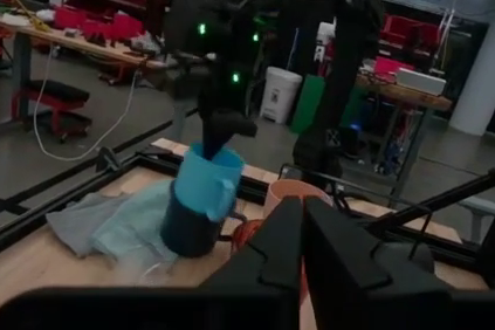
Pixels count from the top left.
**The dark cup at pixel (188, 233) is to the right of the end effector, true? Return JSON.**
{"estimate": false}

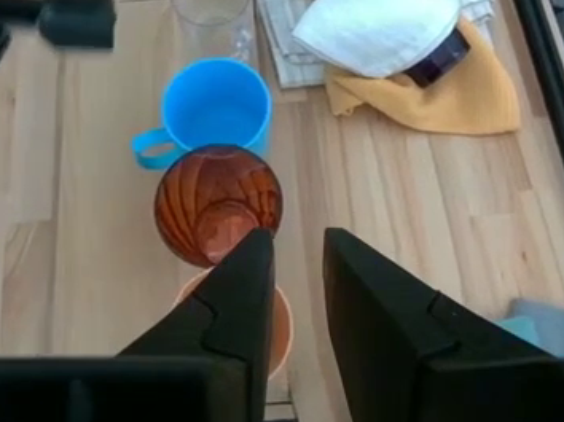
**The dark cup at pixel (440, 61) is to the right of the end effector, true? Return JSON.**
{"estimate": true}

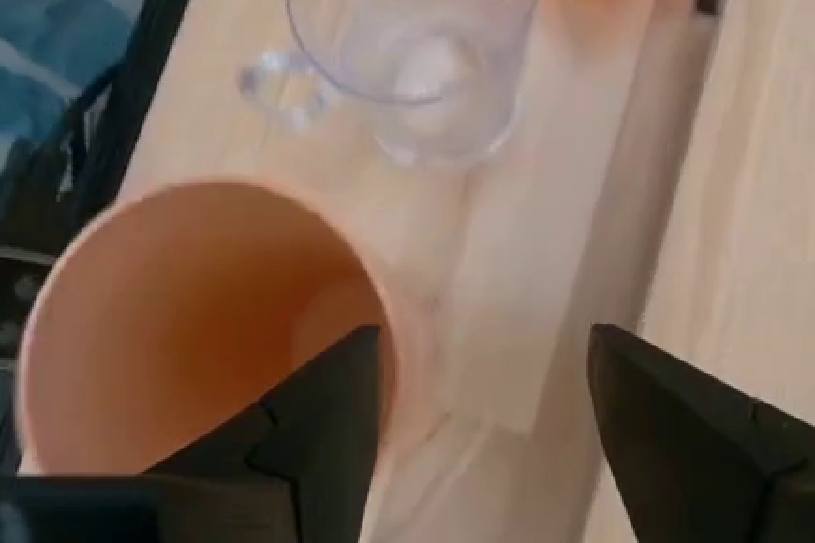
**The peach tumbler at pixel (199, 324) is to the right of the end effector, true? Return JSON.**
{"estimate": false}

